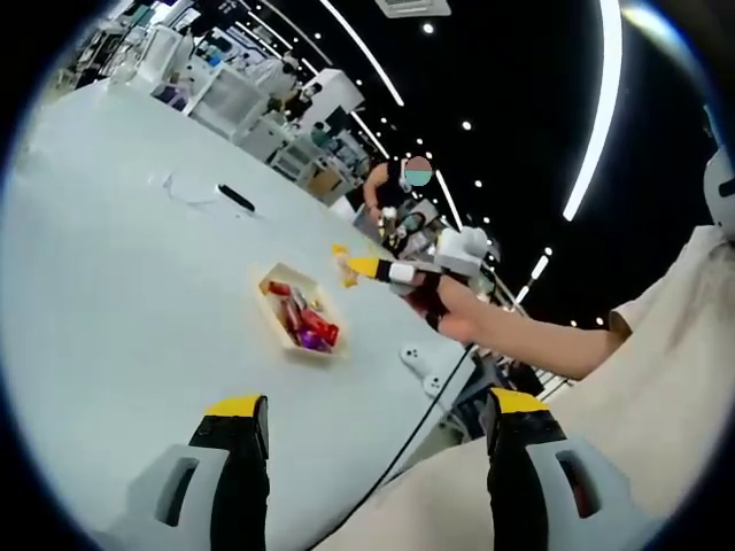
- How far off is pixel (458,414) from whoever took this picture (feet)? Number only.
= 8.5
- What's the depth to pixel (385,294) (feet)? Number only.
= 3.4
- Can you tell how far pixel (365,93) is from the camera (feet)? Number only.
= 14.6
- How far is pixel (458,414) away from pixel (371,486) (feet)? Number only.
= 9.5
- Which is farther away in this picture, pixel (387,147) or pixel (371,486)?
= pixel (387,147)
- Q: distance between pixel (365,93) and pixel (419,318) (feet)? Number only.
= 18.4
- Which is farther from the spot the photo was taken from, pixel (341,323) or pixel (419,318)?
= pixel (419,318)
